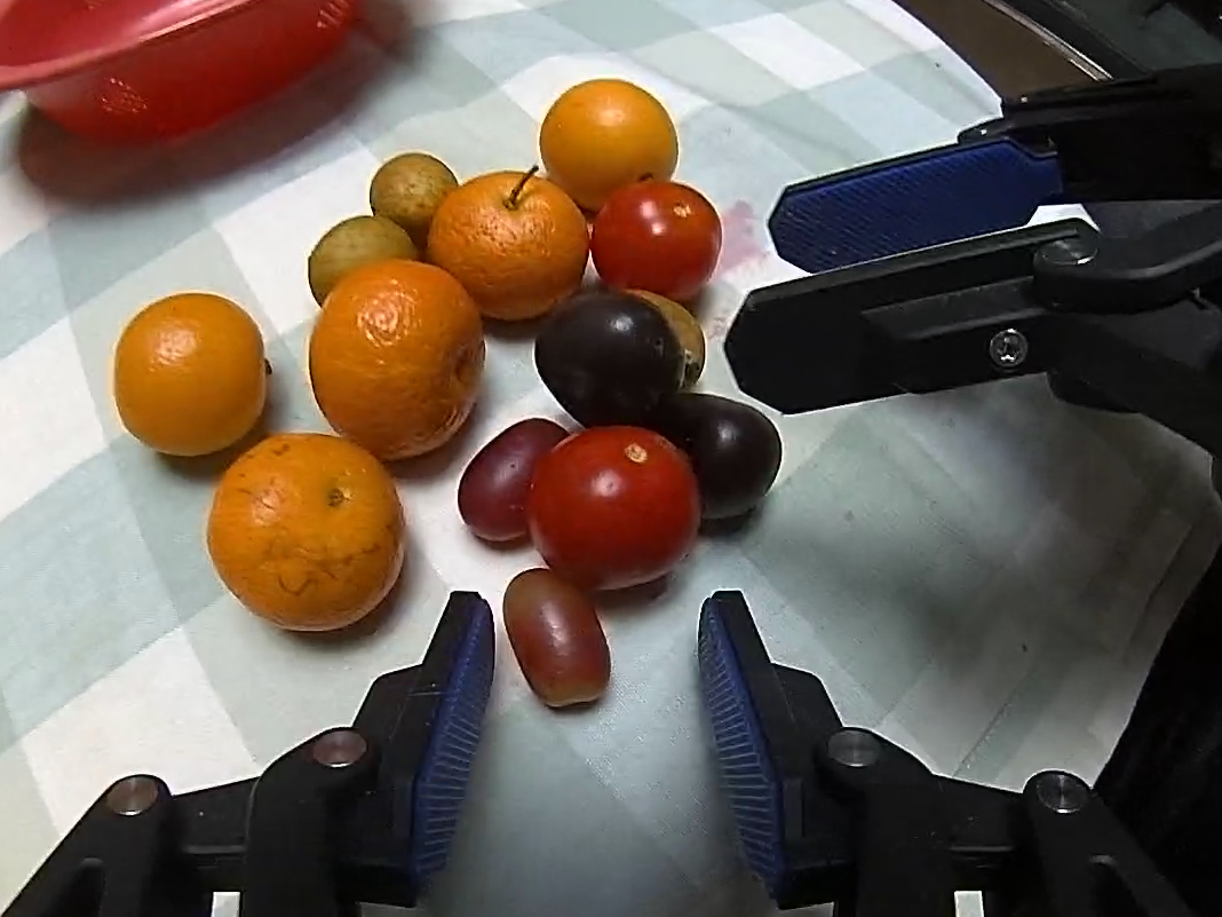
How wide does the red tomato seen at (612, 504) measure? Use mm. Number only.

29

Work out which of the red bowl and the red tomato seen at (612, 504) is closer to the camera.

red tomato

